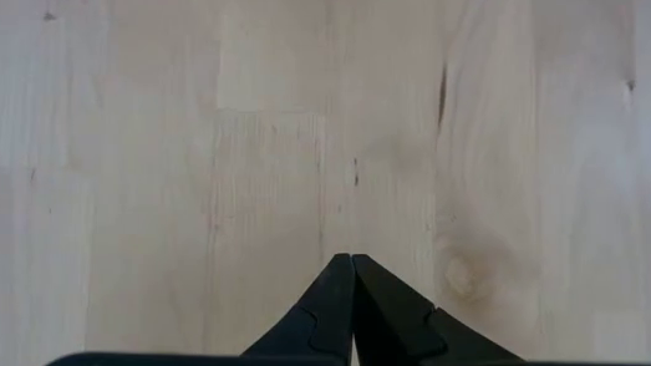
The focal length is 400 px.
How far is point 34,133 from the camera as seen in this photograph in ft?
0.513

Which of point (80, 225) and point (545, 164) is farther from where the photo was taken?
point (545, 164)

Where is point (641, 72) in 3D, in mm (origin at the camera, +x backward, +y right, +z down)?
(-193, 143, -50)

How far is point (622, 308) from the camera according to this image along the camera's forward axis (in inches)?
6.87

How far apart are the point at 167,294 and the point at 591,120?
0.197 meters

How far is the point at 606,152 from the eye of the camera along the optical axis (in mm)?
185

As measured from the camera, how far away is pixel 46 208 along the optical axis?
15.3cm

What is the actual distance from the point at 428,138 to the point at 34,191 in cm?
16.3

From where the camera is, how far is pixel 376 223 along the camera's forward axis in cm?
16.8

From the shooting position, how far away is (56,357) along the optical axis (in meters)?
0.144

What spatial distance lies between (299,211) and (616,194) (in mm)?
139

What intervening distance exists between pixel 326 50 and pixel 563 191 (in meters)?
0.119

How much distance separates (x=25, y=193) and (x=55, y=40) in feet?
0.213

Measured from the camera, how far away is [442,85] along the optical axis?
0.181m

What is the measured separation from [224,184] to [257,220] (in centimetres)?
2.0

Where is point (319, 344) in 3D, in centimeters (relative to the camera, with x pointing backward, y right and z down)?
(-6.0, -0.1, 2.4)

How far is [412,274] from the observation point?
0.166 m

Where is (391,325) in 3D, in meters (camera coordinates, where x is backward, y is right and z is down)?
(-0.067, 0.011, 0.024)

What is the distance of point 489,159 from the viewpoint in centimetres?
17.8

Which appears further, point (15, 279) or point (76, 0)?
point (76, 0)
